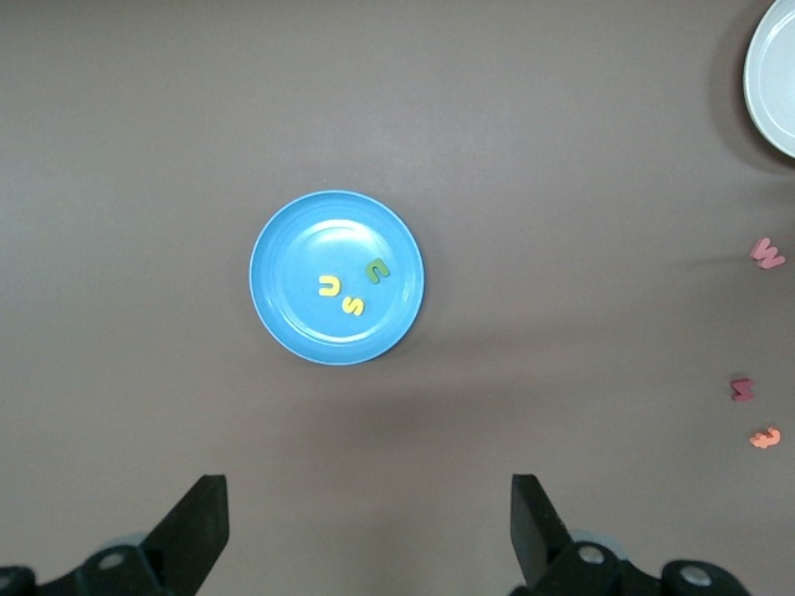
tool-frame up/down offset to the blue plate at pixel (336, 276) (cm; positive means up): 5.9
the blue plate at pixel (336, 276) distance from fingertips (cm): 41.1
